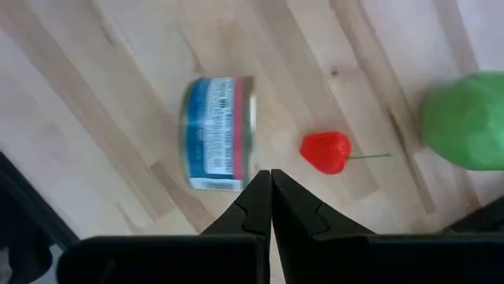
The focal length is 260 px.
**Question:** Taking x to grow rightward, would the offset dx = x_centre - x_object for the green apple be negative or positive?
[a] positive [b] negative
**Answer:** b

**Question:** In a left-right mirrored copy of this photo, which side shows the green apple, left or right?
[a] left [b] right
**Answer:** a

